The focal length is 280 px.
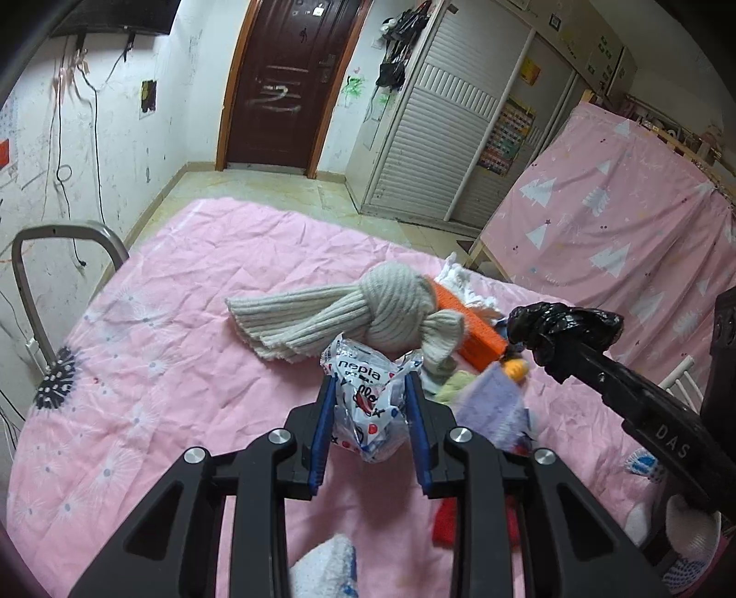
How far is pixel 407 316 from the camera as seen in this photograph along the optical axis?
0.551 ft

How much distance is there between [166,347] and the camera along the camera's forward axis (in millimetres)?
138

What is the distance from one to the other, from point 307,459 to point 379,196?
2.103 meters

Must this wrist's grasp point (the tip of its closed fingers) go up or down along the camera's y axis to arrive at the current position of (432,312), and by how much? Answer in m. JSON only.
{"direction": "up", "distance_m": 0.036}

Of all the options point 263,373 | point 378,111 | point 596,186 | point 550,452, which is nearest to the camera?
point 550,452

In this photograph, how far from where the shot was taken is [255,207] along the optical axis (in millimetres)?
267

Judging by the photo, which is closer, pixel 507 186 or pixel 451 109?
pixel 451 109

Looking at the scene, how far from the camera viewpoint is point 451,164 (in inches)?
73.28

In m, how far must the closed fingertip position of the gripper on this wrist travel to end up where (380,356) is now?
0.016

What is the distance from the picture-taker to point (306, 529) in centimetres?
10.2

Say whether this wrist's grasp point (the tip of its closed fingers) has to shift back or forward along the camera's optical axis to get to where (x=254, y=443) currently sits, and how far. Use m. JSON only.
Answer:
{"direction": "back", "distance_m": 0.056}

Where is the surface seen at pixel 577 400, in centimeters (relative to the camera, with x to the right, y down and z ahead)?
(21.6, 9.1, 22.5)

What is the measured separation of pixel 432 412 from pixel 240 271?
17.4 centimetres

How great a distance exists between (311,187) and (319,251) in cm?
218.5

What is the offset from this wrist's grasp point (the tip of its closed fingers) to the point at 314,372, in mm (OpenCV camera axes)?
(-33, 1, 36)

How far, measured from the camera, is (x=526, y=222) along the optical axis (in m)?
1.433

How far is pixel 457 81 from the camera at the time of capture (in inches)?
53.09

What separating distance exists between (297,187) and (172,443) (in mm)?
2287

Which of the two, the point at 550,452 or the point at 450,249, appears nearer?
the point at 550,452

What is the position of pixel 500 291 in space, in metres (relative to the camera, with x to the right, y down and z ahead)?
(0.154, -0.026, 0.307)

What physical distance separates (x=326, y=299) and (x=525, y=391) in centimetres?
18.4

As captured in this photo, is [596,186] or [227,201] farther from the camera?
[596,186]

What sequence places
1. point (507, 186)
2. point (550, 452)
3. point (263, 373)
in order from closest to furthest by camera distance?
point (550, 452) → point (263, 373) → point (507, 186)

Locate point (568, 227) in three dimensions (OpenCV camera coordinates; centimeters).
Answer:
(108.5, -46.7, 121.0)

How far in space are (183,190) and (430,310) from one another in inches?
86.49

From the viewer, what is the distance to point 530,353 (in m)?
0.251

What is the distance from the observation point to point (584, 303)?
1132 mm
